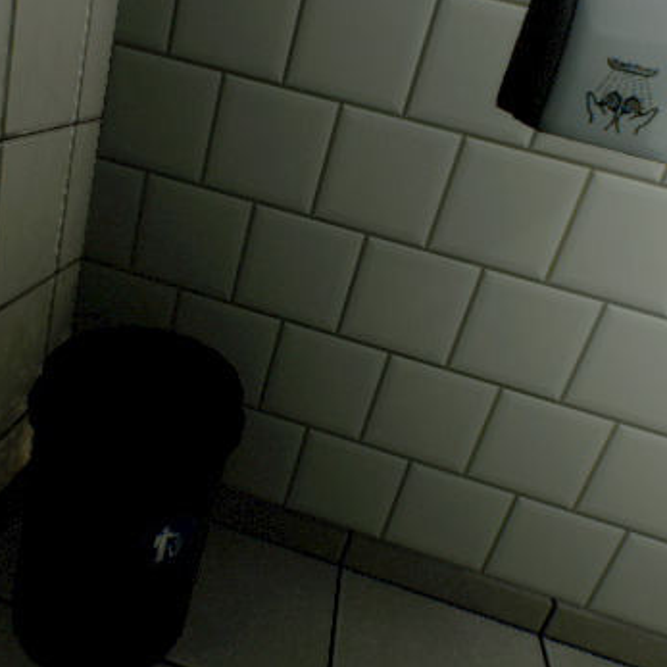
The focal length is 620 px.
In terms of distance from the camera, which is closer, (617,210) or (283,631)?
(617,210)

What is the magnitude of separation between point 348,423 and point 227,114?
765 millimetres

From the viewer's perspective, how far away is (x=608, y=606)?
1651 millimetres

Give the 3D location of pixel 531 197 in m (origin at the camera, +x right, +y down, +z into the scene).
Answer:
(0.39, -0.28, 1.24)

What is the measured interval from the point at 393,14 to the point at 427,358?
0.73 meters

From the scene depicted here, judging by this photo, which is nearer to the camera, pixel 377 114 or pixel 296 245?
pixel 377 114

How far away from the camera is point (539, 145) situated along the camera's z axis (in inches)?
47.2

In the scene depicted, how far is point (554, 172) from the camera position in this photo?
122 centimetres

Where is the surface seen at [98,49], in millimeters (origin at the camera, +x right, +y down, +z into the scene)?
(-473, -574, 1125)

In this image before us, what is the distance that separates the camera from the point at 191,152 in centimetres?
126

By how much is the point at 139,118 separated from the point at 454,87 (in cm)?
66

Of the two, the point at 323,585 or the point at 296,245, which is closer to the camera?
the point at 296,245

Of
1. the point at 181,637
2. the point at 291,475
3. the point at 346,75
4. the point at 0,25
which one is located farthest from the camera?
the point at 291,475

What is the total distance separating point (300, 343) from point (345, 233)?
0.93ft

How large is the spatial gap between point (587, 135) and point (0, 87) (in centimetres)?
92

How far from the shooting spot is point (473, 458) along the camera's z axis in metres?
1.52

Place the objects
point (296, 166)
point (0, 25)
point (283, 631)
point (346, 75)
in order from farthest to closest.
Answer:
point (283, 631) → point (296, 166) → point (346, 75) → point (0, 25)

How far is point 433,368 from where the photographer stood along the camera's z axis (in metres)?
1.43

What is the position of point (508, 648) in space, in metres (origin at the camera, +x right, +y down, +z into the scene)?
(0.39, 0.71, 1.62)

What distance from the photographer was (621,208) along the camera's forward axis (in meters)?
1.24

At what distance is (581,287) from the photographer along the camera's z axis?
1.32 m

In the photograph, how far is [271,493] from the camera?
162cm

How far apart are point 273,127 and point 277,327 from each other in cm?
45
